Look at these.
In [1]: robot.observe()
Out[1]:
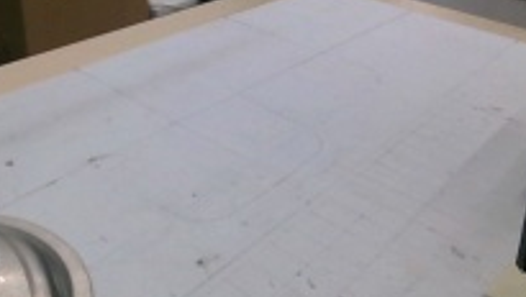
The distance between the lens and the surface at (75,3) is 172 centimeters.
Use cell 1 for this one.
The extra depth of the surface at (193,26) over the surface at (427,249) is 27 centimeters.
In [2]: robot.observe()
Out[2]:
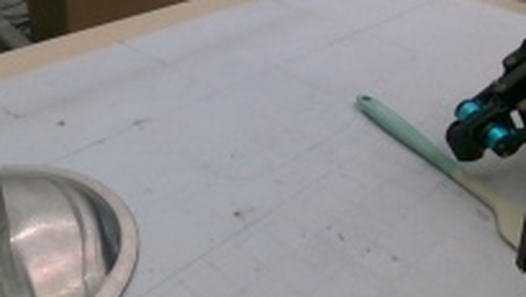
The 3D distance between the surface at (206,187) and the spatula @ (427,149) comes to 16 centimeters.
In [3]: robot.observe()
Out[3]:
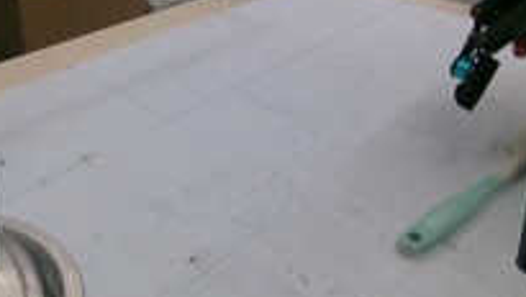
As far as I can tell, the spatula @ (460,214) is 35 centimeters from the camera.
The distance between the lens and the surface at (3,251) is 28 centimeters.
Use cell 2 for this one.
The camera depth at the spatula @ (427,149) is 40 centimeters.
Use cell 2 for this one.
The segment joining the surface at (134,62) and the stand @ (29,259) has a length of 25 centimeters.
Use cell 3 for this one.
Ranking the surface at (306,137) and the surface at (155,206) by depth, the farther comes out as the surface at (306,137).
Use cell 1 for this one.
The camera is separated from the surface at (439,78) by 54 centimeters.
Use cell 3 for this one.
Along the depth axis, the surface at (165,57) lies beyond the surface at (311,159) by 13 centimeters.
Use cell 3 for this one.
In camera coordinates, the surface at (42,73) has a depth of 47 centimeters.
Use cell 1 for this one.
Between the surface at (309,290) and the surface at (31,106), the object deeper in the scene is the surface at (31,106).
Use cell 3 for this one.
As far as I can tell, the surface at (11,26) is 164 centimeters from the camera.
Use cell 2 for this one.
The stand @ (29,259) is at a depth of 27 centimeters.
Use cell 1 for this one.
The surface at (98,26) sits 183 centimeters from the camera.
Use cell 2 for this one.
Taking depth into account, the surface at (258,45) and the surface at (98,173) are 25 centimeters apart.
